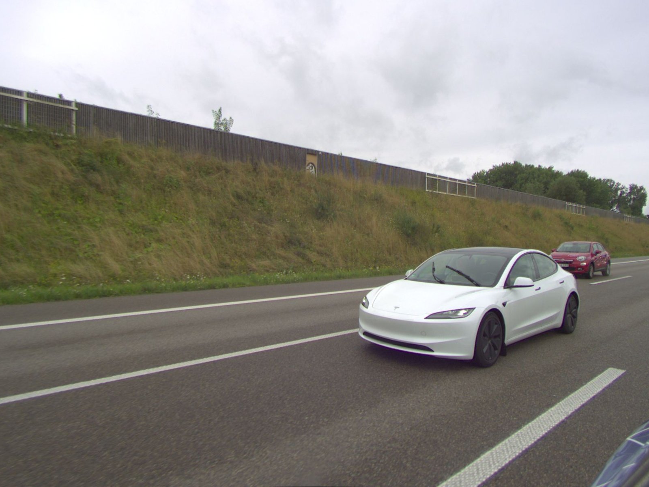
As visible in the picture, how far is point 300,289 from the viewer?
39.4 feet

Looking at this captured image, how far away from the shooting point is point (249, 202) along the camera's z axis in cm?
2263

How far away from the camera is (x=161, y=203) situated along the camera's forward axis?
1918cm

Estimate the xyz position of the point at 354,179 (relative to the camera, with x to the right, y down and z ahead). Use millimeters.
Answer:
(2389, -4964, 32303)

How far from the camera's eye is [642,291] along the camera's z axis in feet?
41.0

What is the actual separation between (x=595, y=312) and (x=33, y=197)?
1844 cm

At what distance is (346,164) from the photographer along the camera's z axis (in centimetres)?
3437

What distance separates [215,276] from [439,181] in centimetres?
3464

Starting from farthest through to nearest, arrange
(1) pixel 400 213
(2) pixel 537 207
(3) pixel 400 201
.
(2) pixel 537 207 → (3) pixel 400 201 → (1) pixel 400 213

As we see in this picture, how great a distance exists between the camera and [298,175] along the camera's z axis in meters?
29.0

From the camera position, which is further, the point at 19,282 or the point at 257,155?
the point at 257,155

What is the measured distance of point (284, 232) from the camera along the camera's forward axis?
21.1m

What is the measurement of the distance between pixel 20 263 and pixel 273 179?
15.6m

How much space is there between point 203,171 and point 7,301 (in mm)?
15079

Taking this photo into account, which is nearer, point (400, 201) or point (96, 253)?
point (96, 253)

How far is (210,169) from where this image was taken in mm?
23895

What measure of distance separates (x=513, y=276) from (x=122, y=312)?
7.15 meters

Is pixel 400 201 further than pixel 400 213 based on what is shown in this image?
Yes

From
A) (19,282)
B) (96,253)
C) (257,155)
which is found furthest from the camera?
(257,155)

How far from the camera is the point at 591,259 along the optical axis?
17.4 m

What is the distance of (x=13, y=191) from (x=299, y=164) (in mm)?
19110

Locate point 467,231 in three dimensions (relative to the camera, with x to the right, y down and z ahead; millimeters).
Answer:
(11679, -913, 33189)

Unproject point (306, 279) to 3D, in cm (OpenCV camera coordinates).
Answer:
(-73, 133, 1565)
